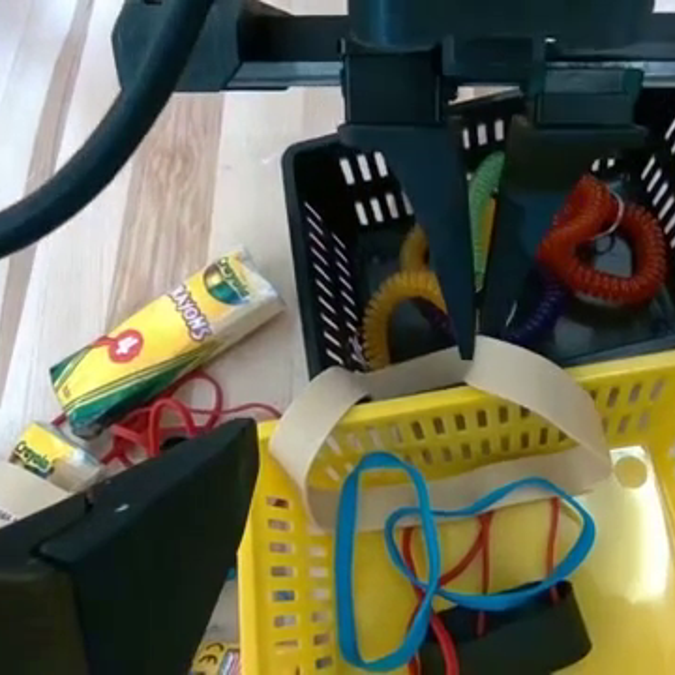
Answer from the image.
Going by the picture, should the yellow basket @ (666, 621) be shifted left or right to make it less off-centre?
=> Left.
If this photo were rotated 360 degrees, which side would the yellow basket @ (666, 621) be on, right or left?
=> Right.
